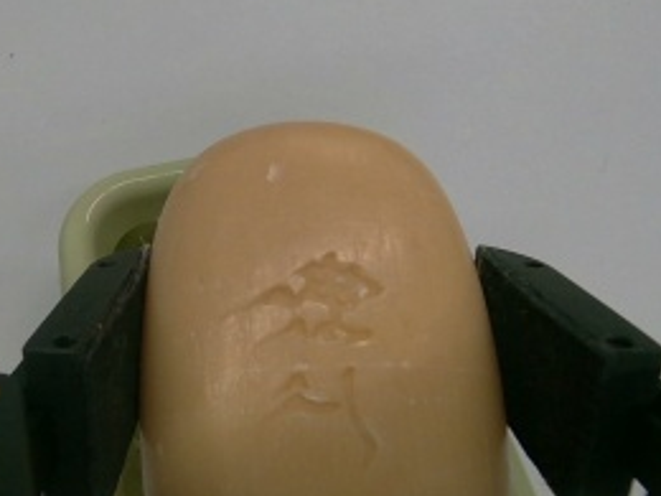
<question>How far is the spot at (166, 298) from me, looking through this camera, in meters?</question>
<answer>It's 0.080 m away.</answer>
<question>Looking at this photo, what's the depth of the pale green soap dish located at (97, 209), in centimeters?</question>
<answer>Close to 12.8 cm.</answer>
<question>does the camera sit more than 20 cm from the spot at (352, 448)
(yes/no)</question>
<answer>no</answer>
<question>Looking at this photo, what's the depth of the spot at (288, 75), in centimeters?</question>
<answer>19.9 cm or so.</answer>
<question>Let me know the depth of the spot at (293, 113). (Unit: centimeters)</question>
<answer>19.1 cm or so.</answer>
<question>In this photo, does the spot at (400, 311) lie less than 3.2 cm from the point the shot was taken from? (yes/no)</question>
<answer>no</answer>
